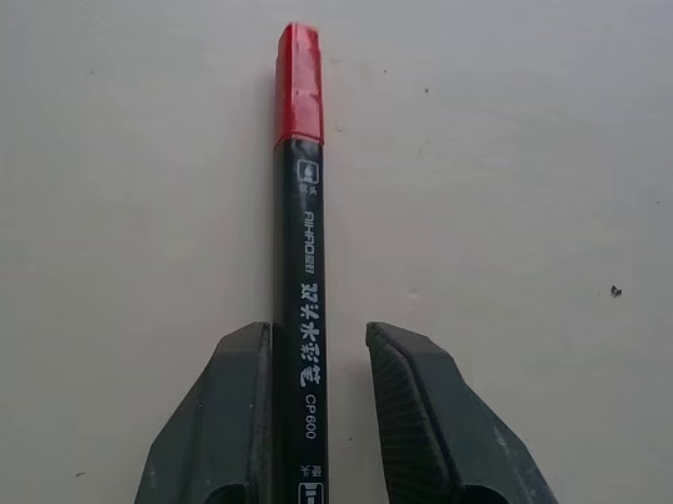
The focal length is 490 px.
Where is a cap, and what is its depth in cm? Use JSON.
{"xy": [300, 84], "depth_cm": 11.1}
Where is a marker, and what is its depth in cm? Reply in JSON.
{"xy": [303, 310], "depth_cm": 9.8}
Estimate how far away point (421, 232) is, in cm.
11.7
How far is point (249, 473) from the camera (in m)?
0.060
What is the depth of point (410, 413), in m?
0.074
